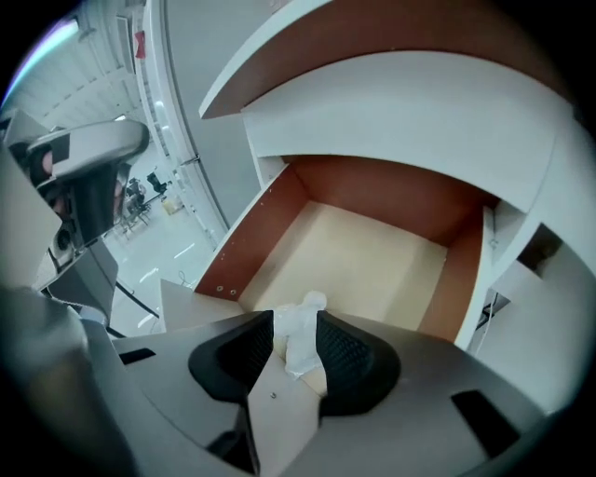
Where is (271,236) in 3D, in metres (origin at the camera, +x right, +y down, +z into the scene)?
(-0.044, -0.013, 0.258)

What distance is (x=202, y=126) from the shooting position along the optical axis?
1.129 ft

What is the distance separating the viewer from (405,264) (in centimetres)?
18.0

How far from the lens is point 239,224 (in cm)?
20.4

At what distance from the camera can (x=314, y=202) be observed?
0.286 metres

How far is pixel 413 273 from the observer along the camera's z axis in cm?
17.0

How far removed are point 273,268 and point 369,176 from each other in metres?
0.215

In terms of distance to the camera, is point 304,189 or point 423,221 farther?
point 304,189

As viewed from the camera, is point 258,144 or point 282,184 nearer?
point 258,144

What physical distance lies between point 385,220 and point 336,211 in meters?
0.088

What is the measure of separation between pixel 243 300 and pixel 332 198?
0.253 metres

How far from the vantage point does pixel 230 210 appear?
558 mm

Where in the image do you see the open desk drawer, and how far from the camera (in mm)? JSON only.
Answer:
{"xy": [372, 256], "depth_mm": 203}

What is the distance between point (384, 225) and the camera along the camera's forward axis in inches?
8.43

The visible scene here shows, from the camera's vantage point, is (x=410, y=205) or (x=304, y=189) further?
(x=304, y=189)

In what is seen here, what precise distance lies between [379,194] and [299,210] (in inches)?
6.07

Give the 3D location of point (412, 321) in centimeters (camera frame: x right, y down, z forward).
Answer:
(16.1, 10.9, 14.6)

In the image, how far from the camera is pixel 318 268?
0.749ft
